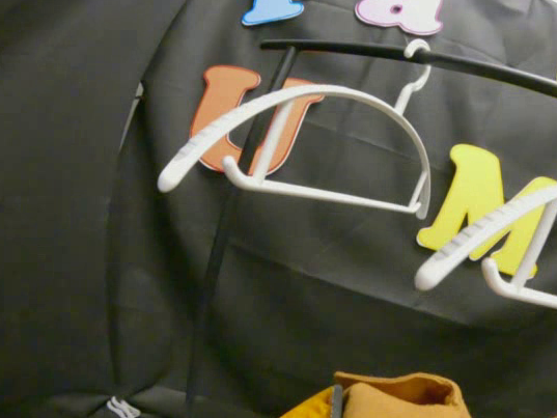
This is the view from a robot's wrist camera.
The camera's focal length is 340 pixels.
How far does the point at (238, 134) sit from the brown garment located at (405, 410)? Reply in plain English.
In the real scene, the brown garment located at (405, 410) and the point at (238, 134) are separated by 0.688 meters, point to point.
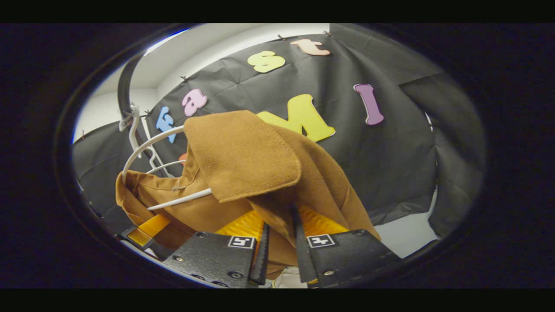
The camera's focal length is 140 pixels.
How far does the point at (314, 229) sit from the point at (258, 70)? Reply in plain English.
In the real scene, the point at (258, 70) and the point at (314, 229) are separated by 0.957 meters, point to point.
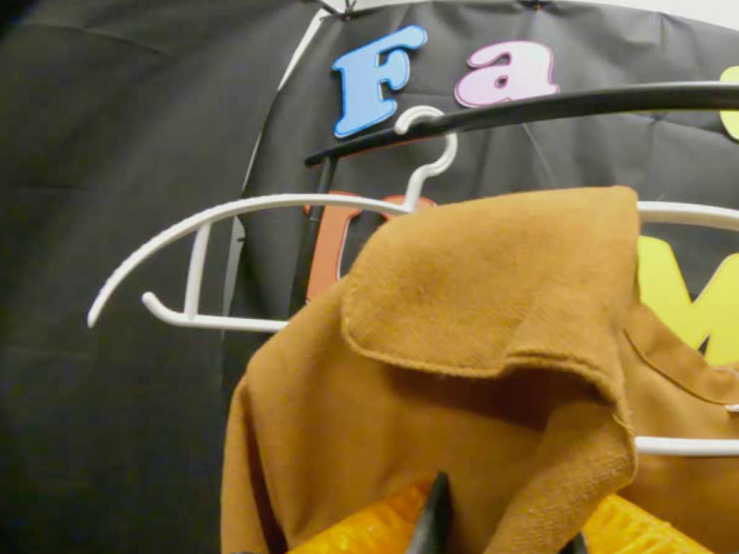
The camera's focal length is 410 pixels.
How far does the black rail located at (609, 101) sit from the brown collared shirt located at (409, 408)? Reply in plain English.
In the real scene, the brown collared shirt located at (409, 408) and the black rail located at (609, 101) are separated by 0.174 meters, point to point.
